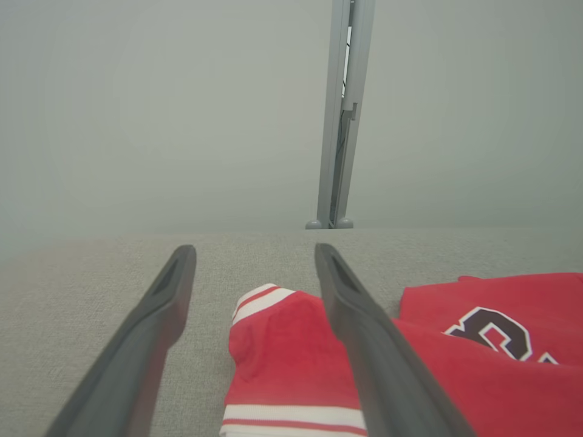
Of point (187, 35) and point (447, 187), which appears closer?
point (187, 35)

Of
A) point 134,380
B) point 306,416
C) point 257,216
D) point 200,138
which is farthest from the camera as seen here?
point 257,216

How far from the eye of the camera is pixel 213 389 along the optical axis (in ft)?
0.65

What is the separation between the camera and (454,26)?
57.5cm

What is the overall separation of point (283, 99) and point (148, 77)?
0.27 meters

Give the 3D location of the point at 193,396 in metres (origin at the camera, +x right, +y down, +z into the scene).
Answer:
(-0.067, 0.122, 0.191)

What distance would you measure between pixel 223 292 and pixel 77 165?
0.57 metres

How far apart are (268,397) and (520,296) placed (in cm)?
23.0

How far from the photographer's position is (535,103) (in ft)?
2.12

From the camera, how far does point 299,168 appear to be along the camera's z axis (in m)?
0.67

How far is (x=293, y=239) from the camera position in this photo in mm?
406

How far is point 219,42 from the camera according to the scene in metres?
0.55

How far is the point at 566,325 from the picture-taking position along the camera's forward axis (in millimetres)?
233

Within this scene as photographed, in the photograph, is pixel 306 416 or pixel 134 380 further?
pixel 306 416

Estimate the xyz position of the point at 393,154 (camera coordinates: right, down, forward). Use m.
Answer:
(0.222, -0.139, 0.680)

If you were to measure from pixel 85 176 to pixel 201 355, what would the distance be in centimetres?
61.6

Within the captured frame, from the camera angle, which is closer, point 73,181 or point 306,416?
point 306,416

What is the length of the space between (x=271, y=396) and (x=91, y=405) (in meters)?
0.14

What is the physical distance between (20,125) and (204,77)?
41.8cm

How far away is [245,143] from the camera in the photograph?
63.6 cm

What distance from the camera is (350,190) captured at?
2.350 ft

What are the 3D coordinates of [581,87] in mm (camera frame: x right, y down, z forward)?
(583, -265, 633)

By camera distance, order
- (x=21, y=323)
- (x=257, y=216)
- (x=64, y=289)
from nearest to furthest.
(x=21, y=323) → (x=64, y=289) → (x=257, y=216)
